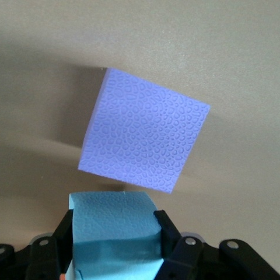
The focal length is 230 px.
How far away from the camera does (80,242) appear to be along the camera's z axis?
11.7cm

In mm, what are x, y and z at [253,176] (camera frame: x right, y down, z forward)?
(108, 35, 218)

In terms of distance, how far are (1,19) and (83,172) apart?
0.122 metres

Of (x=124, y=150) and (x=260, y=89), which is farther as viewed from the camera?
(x=260, y=89)

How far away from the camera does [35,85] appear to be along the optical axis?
15.9cm

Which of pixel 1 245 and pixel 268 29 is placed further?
pixel 268 29

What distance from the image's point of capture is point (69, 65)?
15.8cm

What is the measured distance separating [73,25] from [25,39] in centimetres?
3.3

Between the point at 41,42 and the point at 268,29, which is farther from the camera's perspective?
the point at 268,29

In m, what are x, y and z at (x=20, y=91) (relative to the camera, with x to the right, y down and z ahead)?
(-0.086, -0.035, 0.158)

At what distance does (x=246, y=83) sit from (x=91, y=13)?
0.131 meters

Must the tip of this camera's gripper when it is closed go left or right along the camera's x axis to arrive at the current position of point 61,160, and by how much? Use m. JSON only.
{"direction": "left", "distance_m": 0.048}

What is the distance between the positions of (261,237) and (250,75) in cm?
17.4

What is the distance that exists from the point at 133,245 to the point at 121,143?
0.184 ft

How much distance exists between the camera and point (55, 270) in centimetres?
8.7

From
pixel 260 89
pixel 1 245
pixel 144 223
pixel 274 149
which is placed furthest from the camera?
pixel 274 149

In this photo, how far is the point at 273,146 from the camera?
21.1 centimetres

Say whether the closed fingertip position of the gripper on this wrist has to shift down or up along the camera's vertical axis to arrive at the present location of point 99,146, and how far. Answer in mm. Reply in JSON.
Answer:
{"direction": "up", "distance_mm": 57}

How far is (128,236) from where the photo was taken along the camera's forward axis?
0.124 m

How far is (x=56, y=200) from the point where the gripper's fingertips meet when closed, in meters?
0.062

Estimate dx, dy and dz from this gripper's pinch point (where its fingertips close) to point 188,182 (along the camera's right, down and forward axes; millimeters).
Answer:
(59, -22, 44)

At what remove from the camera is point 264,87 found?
191 mm

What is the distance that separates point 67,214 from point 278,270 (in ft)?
0.863

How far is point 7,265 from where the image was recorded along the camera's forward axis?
102mm

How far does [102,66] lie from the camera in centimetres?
16.2

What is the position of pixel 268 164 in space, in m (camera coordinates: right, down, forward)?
(0.121, 0.023, 0.216)

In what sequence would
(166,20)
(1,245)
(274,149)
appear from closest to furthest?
(1,245) < (166,20) < (274,149)
